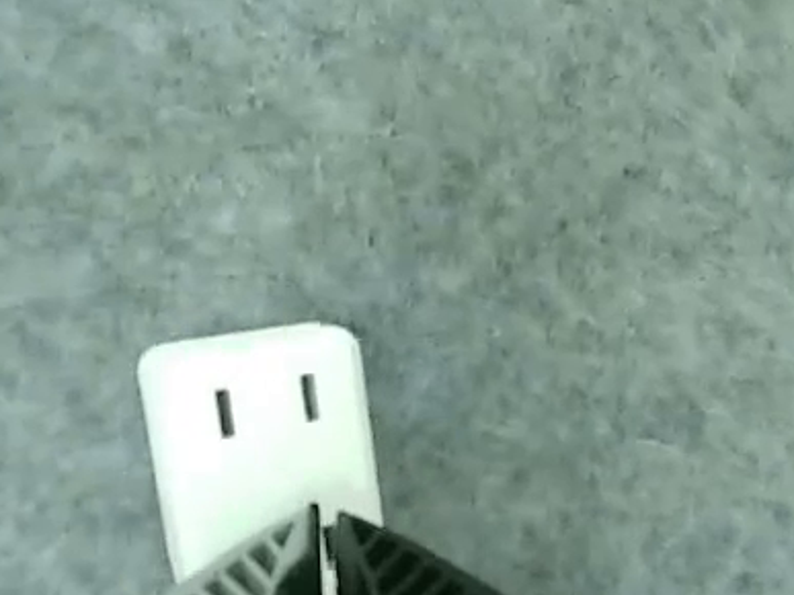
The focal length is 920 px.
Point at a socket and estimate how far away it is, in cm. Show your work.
Location: (261, 425)
Edge pixels: (152, 464), (371, 428)
Size in the image = sqrt((371 - 152)^2 + (464 - 428)^2) = 222 px
Real size ≈ 3.3 cm
Distance = focal length * real size / size in the image = 920 * 3.3 / 222 = 13.7 cm
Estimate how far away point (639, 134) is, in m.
0.187
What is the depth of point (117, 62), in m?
0.150
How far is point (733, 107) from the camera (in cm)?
19.6
